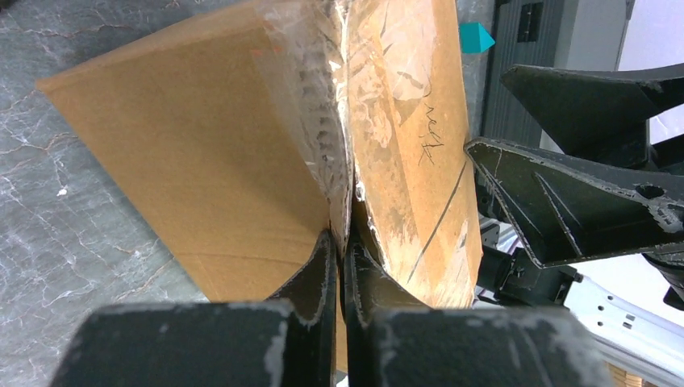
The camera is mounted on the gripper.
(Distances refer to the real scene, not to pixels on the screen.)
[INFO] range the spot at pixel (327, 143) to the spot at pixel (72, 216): 8 inches
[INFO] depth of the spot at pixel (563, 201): 7 inches
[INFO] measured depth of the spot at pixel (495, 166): 7 inches
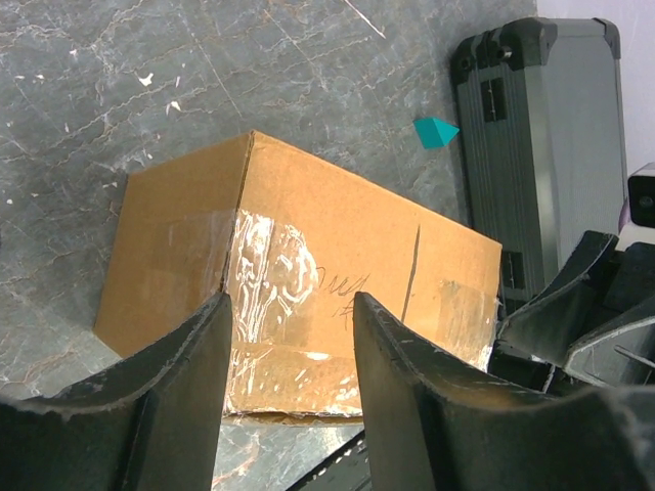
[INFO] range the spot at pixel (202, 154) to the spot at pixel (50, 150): 5 inches
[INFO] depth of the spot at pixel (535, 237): 19 inches
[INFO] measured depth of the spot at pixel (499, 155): 19 inches
